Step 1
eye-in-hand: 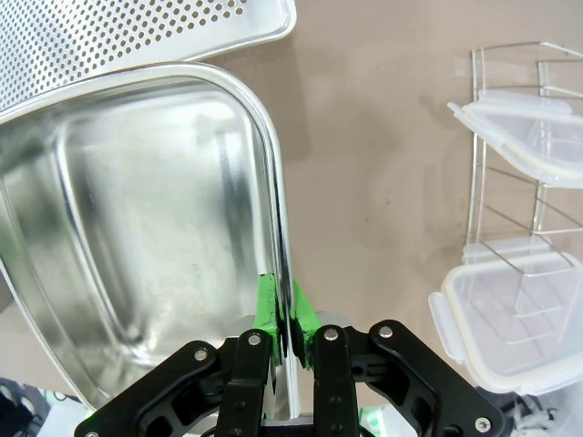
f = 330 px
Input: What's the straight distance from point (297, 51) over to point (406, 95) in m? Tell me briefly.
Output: The distance of point (297, 51) from point (406, 95) is about 0.107m.
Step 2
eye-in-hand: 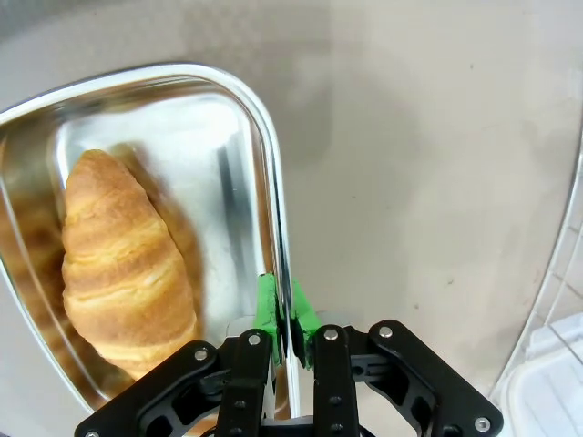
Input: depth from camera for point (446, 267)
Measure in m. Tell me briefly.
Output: The camera depth at point (446, 267) is 0.175m.
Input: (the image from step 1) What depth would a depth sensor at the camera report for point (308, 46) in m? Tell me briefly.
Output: The depth of point (308, 46) is 0.265m.
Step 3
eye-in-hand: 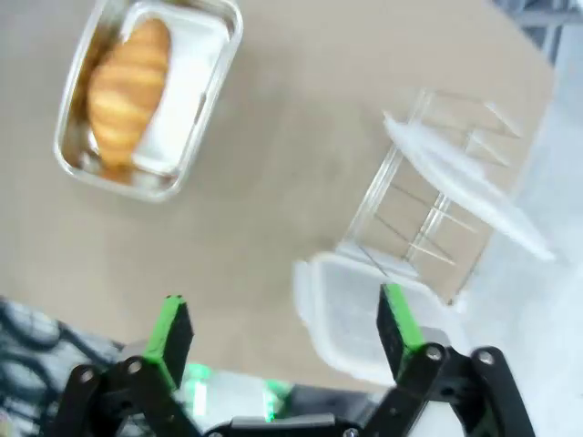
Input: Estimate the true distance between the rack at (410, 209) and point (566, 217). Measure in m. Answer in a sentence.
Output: Taking depth into account, the rack at (410, 209) and point (566, 217) are 1.224m apart.
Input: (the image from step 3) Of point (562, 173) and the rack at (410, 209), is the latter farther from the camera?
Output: No.
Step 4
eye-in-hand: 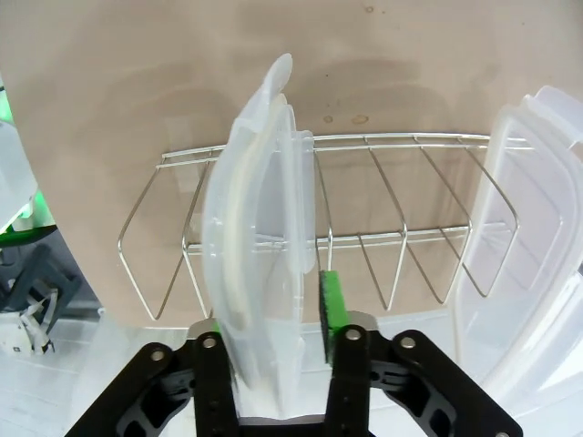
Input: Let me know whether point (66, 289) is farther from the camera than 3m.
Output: No.
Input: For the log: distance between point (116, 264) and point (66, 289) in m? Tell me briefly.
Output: The distance from point (116, 264) to point (66, 289) is 1.655m.
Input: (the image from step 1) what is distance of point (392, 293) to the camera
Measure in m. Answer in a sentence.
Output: Seen from the camera, point (392, 293) lies at a depth of 0.328m.
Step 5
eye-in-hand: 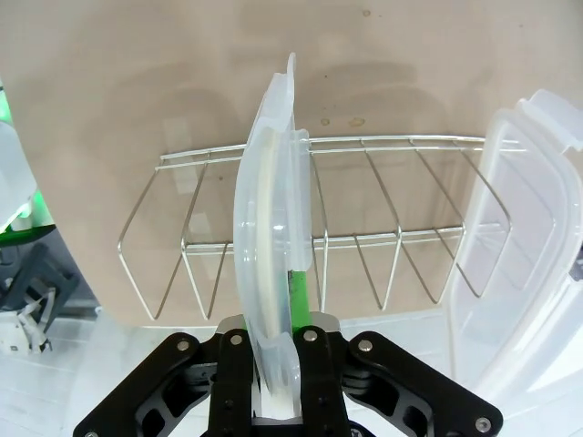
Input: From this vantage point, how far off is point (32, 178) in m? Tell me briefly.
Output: The camera depth at point (32, 178) is 0.377m.
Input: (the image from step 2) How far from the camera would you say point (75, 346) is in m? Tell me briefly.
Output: The depth of point (75, 346) is 0.166m.
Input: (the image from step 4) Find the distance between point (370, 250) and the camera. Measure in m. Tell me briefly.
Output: Point (370, 250) has a depth from the camera of 0.291m.
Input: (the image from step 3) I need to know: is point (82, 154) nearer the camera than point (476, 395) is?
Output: No.
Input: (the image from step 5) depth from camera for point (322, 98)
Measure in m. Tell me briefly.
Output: The distance between the lens and point (322, 98) is 0.217m.
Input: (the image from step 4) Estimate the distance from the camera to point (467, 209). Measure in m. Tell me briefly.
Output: The camera is separated from point (467, 209) by 0.268m.
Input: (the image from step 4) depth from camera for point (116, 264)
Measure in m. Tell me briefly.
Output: Point (116, 264) is at a depth of 0.299m.
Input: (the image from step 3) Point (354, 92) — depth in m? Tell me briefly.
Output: From the lens, point (354, 92) is about 0.322m away.
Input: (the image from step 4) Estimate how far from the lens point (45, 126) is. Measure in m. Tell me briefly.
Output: Looking through the camera, point (45, 126) is about 0.211m away.
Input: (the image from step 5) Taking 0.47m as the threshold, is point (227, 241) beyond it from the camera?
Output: No.
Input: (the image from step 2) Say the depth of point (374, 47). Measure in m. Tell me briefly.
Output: Point (374, 47) appears at a camera distance of 0.131m.
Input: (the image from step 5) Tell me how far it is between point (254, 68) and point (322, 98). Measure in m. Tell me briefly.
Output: The distance from point (254, 68) to point (322, 98) is 0.051m.
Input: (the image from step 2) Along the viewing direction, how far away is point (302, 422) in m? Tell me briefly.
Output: The estimated depth of point (302, 422) from the camera is 0.074m.
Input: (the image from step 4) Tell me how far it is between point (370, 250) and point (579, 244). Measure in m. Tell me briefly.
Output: Between point (370, 250) and point (579, 244), the distance is 0.200m.
